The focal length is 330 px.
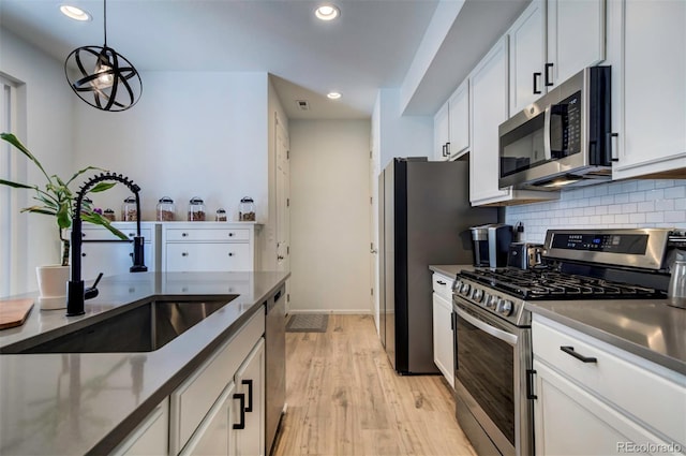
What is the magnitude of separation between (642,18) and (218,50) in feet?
9.73

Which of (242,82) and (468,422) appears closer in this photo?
(468,422)

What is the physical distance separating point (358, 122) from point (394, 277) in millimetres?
2791

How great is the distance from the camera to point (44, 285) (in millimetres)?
1256

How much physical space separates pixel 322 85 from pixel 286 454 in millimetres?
3309

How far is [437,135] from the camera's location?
3455 millimetres

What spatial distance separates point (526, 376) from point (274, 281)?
1.23m

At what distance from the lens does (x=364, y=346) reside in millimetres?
3406

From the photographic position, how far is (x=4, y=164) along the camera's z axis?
2.77 meters

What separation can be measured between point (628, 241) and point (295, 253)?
12.5ft

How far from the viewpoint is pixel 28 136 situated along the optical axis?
289 cm

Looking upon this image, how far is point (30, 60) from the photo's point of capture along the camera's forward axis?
2.90 m

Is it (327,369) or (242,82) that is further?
(242,82)

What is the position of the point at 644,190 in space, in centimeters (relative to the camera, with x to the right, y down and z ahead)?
(132, -16, 145)

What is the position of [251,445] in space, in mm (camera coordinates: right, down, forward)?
(-348, 826, 1264)

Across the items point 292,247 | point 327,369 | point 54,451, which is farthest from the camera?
point 292,247

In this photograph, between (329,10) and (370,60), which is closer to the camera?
(329,10)

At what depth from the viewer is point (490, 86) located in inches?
88.7

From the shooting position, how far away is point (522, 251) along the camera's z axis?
213 centimetres

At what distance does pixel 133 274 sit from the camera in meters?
2.14

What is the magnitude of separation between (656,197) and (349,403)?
2025mm

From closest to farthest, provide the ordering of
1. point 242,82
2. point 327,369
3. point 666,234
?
1. point 666,234
2. point 327,369
3. point 242,82

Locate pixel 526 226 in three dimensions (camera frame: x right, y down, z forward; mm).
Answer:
(1305, -8, 2361)
